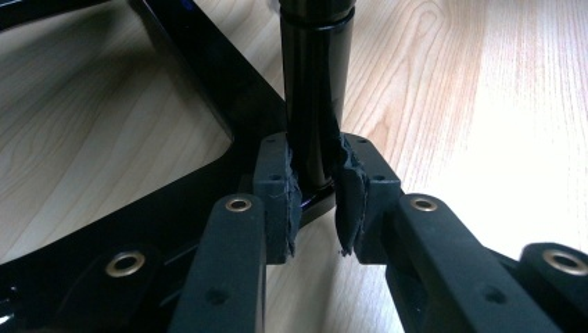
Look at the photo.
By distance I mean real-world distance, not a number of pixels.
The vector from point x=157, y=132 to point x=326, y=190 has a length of 9.3 cm.
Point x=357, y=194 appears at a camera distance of 8.3 cm.
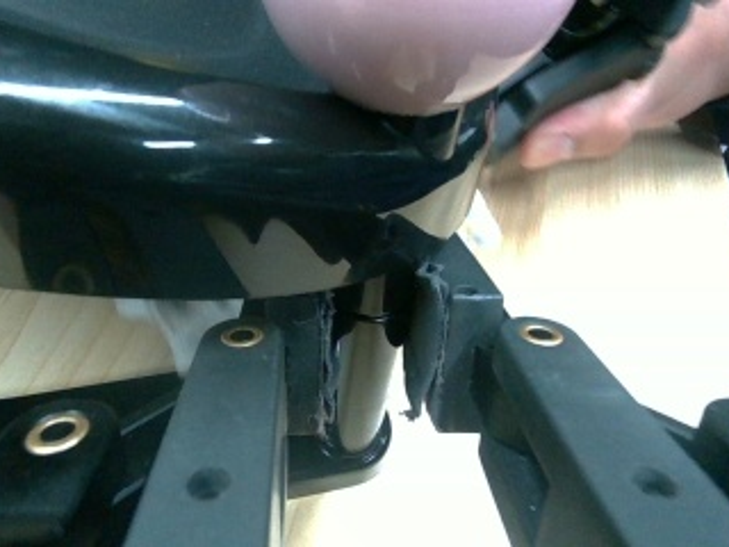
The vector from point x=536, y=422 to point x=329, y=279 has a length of 3.4 cm.
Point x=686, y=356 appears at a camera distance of 17.8 cm.
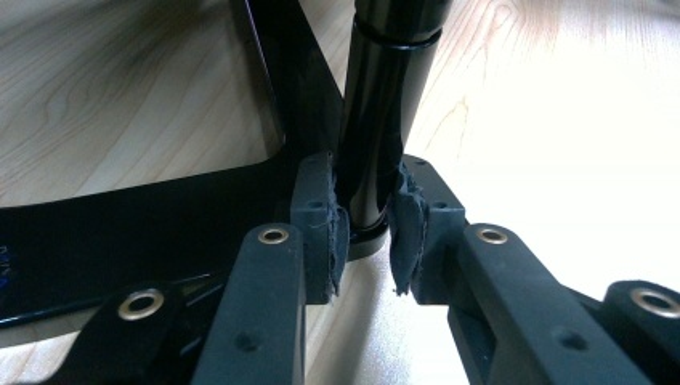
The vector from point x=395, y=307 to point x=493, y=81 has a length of 13.1 cm.
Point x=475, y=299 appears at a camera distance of 7.1 cm.
